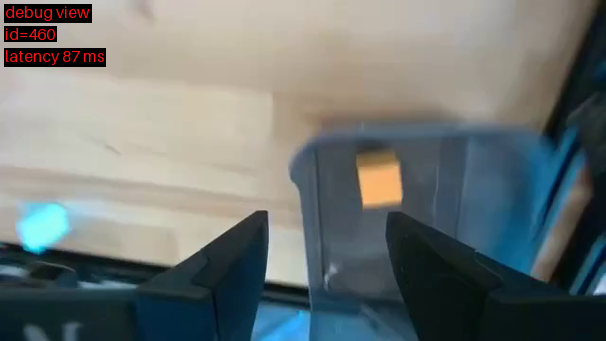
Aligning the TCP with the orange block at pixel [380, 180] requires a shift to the right.
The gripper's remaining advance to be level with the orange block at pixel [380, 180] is 11.7cm.
